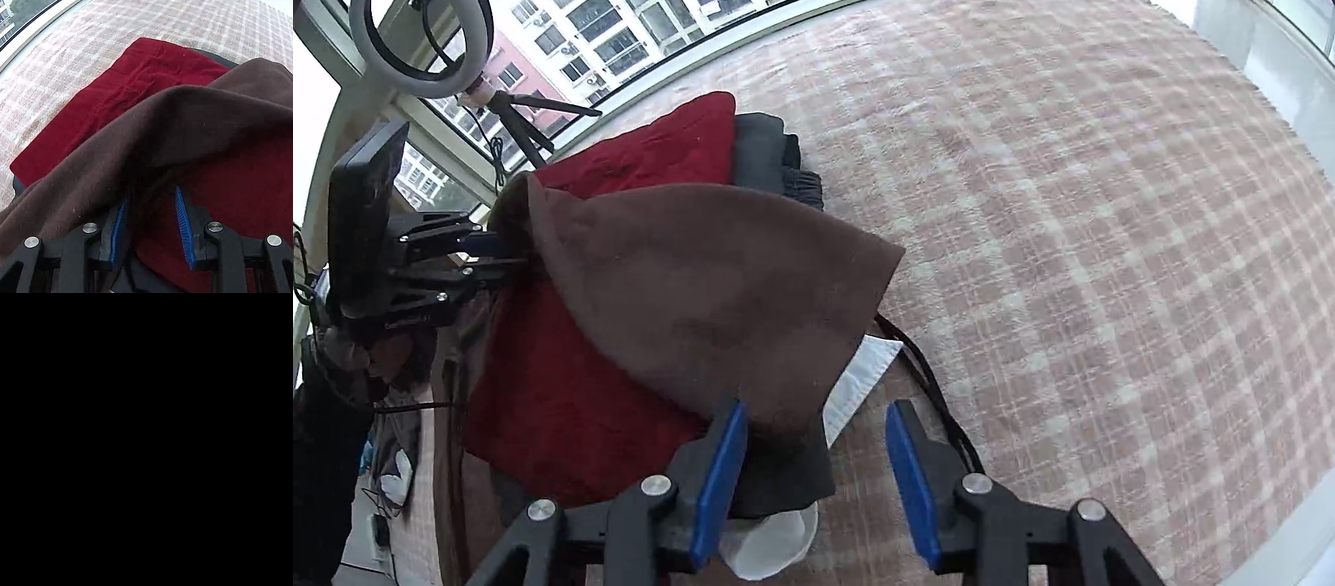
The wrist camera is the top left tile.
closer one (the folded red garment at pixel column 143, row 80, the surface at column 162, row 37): folded red garment at pixel column 143, row 80
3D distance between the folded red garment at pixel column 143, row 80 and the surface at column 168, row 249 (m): 0.144
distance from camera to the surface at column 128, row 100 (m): 0.167
